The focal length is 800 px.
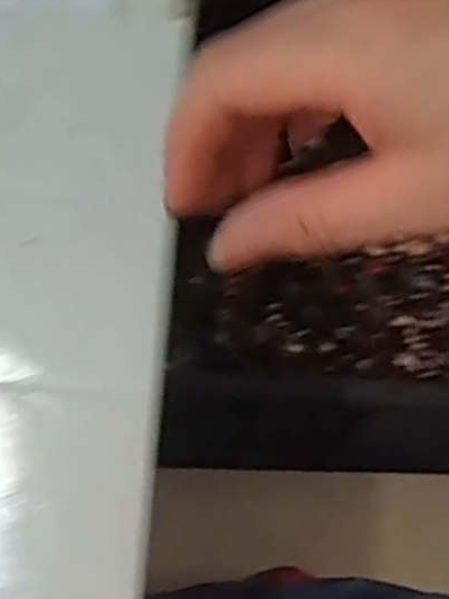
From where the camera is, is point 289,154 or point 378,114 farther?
point 289,154

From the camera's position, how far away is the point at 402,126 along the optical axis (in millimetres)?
217

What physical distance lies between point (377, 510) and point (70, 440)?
2.558 feet

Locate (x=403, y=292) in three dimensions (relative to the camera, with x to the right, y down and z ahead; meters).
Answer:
(0.165, -0.001, 0.788)

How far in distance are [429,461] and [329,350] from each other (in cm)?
25.0

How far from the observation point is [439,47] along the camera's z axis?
0.209 meters

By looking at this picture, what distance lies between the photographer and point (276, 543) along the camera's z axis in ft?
3.169

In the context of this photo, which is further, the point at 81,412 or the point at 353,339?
the point at 353,339

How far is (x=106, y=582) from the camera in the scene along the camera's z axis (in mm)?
238

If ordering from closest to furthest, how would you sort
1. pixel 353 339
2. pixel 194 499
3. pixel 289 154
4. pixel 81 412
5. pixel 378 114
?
1. pixel 378 114
2. pixel 81 412
3. pixel 289 154
4. pixel 353 339
5. pixel 194 499

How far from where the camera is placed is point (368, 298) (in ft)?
2.558

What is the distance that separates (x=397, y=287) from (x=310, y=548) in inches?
14.48

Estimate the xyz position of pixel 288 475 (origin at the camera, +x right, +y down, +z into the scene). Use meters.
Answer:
(0.081, 0.221, 0.988)

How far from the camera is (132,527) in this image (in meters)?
0.245

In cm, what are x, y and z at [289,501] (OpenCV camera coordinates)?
(8.2, 25.2, 97.6)

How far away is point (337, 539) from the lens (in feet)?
3.164

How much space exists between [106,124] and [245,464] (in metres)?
0.731

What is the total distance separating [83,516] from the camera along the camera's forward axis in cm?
24.6

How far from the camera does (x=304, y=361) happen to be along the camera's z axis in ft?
2.479

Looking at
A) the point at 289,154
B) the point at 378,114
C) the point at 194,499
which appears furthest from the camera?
the point at 194,499

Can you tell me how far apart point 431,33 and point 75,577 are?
0.177 meters

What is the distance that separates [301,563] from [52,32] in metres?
0.792
